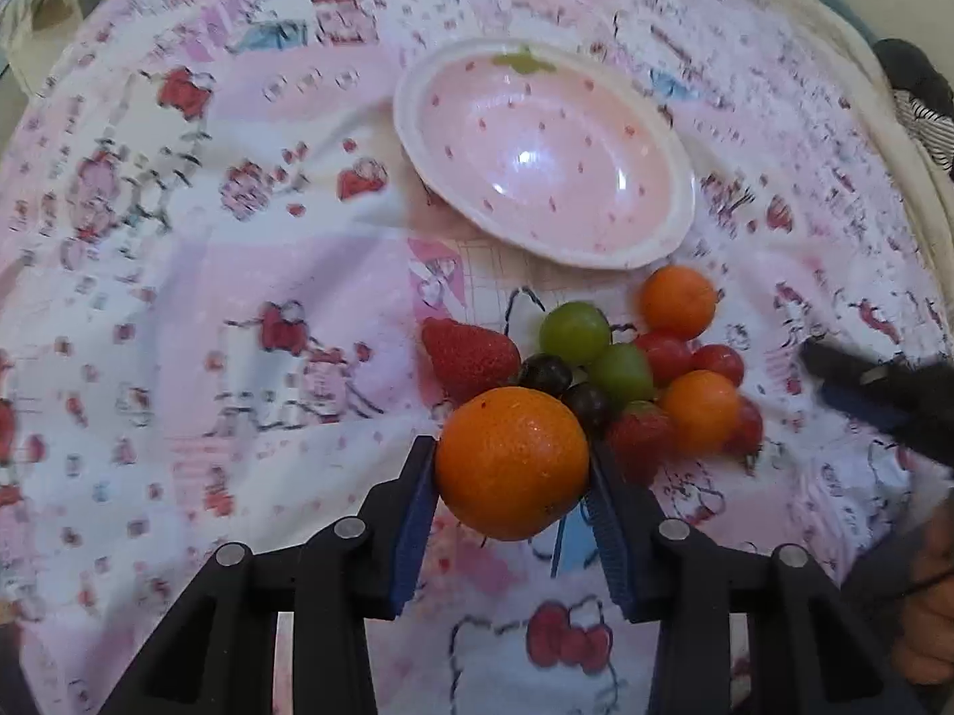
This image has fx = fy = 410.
(1) Given the big red strawberry located at (472, 358), is the Hello Kitty cloth located at (214, 255) left or right of it in the image?
(1) right
(2) left
Solution: 2
(2) In the wrist camera image, does the big round orange located at (513, 452) need to be moved right or left to be at the Hello Kitty cloth located at (214, 255)?
(1) left
(2) right
Solution: 1
(3) In the photo, is the Hello Kitty cloth located at (214, 255) further right or further left than the pink strawberry-patterned plate located at (539, 140)?
(1) left
(2) right
Solution: 1
(4) To get to the big red strawberry located at (472, 358), does the pink strawberry-patterned plate located at (539, 140) need to travel up or down in the frame?
(1) down
(2) up
Solution: 1
(5) Hey, can you tell me whether the big round orange located at (513, 452) is closer to the camera or farther from it than the Hello Kitty cloth located at (214, 255)?
(1) farther
(2) closer
Solution: 2
(6) If the robot picked up the big round orange located at (513, 452) and carried it to the big red strawberry located at (472, 358), would that object end up farther from the camera or closer to it than where it started?
(1) farther
(2) closer
Solution: 1
